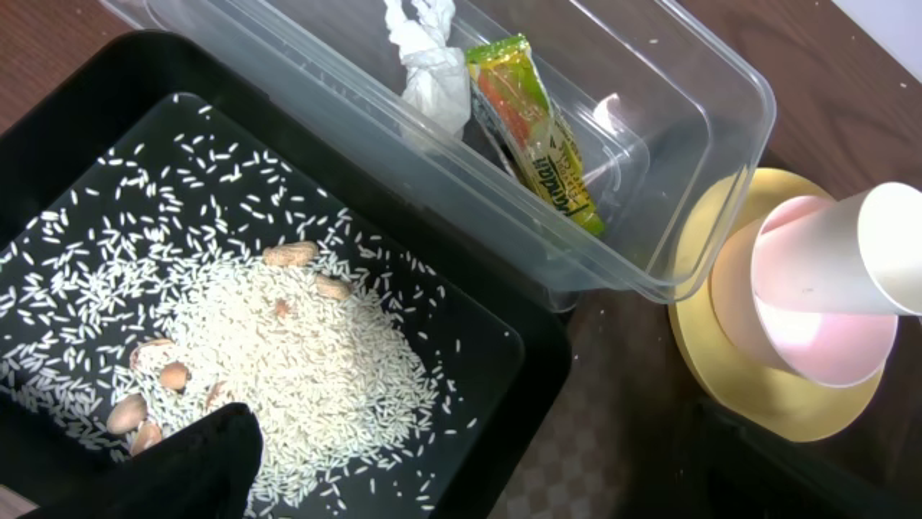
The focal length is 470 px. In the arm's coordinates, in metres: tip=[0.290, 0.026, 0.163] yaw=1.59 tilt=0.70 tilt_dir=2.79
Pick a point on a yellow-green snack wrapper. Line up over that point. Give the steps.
Yellow-green snack wrapper: pixel (526, 123)
Going straight down, the gripper lands at: (371, 377)
Offset right in the picture ≈ 0.082 m
Offset up in the picture ≈ 0.147 m
Picture right, in the arm's axes = (cos(yaw), sin(yaw)) = (cos(1.59), sin(1.59)) = (-0.019, 1.000)
Picture up, in the arm's axes = (-sin(yaw), cos(yaw)) = (-1.000, -0.019)
Move = offset right × picture right + offset up × picture up = 0.082 × (-0.019, 1.000) + 0.147 × (-1.000, -0.019) = (-0.149, 0.079) m
Target = tip + move = (0.290, 0.026) + (-0.149, 0.079) = (0.141, 0.105) m
Length of the move = √((-0.149)² + 0.079²) = 0.169 m
Already lined up (within 0.02 m)? 0.169 ≥ 0.02, so no
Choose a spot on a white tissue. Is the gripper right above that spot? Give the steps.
White tissue: pixel (437, 92)
Going straight down, the gripper lands at: (371, 377)
Offset right in the picture ≈ 0.025 m
Offset up in the picture ≈ 0.152 m
Picture right, in the arm's axes = (cos(yaw), sin(yaw)) = (cos(1.59), sin(1.59)) = (-0.019, 1.000)
Picture up, in the arm's axes = (-sin(yaw), cos(yaw)) = (-1.000, -0.019)
Move = offset right × picture right + offset up × picture up = 0.025 × (-0.019, 1.000) + 0.152 × (-1.000, -0.019) = (-0.152, 0.022) m
Target = tip + move = (0.290, 0.026) + (-0.152, 0.022) = (0.138, 0.048) m
Length of the move = √((-0.152)² + 0.022²) = 0.154 m
Lined up (within 0.02 m)? 0.154 ≥ 0.02, so no
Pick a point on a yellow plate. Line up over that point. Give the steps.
Yellow plate: pixel (801, 410)
Going straight down, the gripper lands at: (371, 377)
Offset right in the picture ≈ 0.287 m
Offset up in the picture ≈ -0.024 m
Picture right, in the arm's axes = (cos(yaw), sin(yaw)) = (cos(1.59), sin(1.59)) = (-0.019, 1.000)
Picture up, in the arm's axes = (-sin(yaw), cos(yaw)) = (-1.000, -0.019)
Move = offset right × picture right + offset up × picture up = 0.287 × (-0.019, 1.000) + (-0.024) × (-1.000, -0.019) = (0.019, 0.287) m
Target = tip + move = (0.290, 0.026) + (0.019, 0.287) = (0.309, 0.313) m
Length of the move = √(0.019² + 0.287²) = 0.288 m
Already lined up (within 0.02 m)? 0.288 ≥ 0.02, so no
